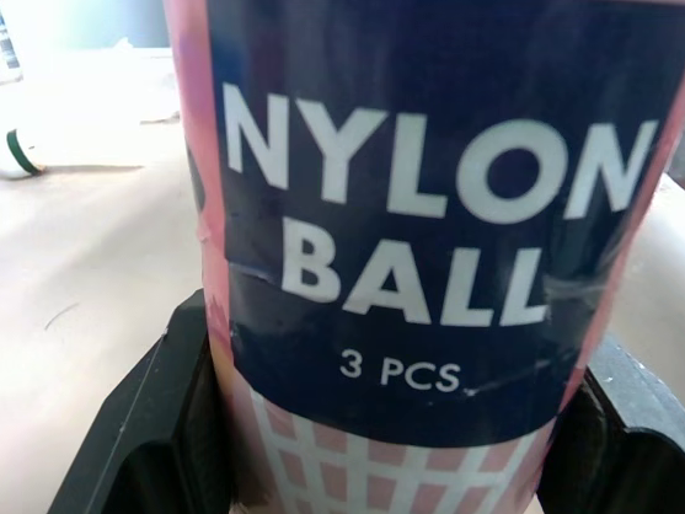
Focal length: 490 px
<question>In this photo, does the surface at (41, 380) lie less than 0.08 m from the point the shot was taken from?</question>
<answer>no</answer>
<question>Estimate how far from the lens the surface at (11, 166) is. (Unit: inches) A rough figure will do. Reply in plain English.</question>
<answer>The camera sees the surface at (11, 166) at a depth of 10 in.</answer>
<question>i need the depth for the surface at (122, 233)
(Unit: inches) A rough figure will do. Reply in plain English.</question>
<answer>The surface at (122, 233) is at a depth of 8 in.</answer>
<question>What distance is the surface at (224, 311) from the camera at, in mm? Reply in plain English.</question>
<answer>The surface at (224, 311) sits 60 mm from the camera.</answer>
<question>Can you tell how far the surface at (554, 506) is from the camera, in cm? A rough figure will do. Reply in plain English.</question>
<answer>The surface at (554, 506) sits 7 cm from the camera.</answer>
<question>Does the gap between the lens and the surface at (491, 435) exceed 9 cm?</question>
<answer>no</answer>
